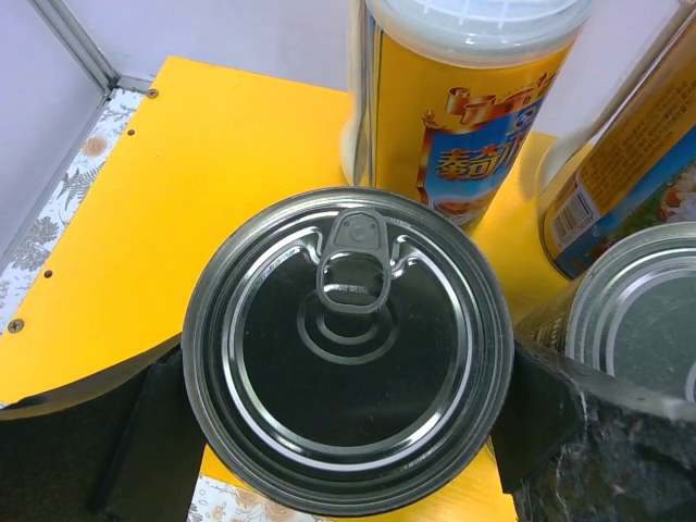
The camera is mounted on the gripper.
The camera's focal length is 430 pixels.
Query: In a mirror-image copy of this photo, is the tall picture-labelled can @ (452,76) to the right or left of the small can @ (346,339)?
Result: left
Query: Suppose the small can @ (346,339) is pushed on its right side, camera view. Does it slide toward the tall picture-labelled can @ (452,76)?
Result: no
